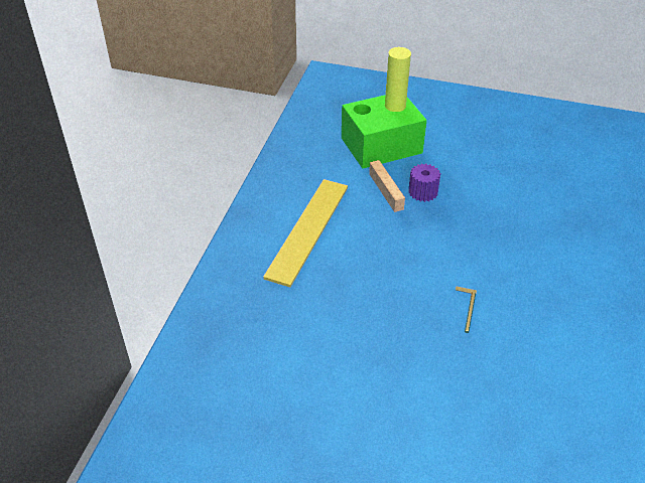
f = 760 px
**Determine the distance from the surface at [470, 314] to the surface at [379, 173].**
6.3 in

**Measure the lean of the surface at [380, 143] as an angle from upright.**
0 degrees

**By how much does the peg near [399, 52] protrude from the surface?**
2.2 in

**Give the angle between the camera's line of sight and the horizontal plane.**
45 degrees

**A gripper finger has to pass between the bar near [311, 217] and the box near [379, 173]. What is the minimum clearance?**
1.0 in

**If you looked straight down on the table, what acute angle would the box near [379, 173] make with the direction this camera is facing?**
21 degrees

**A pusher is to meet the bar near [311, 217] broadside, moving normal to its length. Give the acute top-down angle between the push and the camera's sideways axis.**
22 degrees

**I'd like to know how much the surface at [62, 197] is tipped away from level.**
90 degrees

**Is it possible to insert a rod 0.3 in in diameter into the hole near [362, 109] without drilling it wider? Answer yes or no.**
Yes

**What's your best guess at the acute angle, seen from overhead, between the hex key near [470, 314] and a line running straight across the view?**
74 degrees

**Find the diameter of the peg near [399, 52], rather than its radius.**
0.8 in

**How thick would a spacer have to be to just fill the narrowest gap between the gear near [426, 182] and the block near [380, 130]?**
1.4 in

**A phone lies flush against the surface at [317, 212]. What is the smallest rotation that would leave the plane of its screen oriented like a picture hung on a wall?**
90 degrees

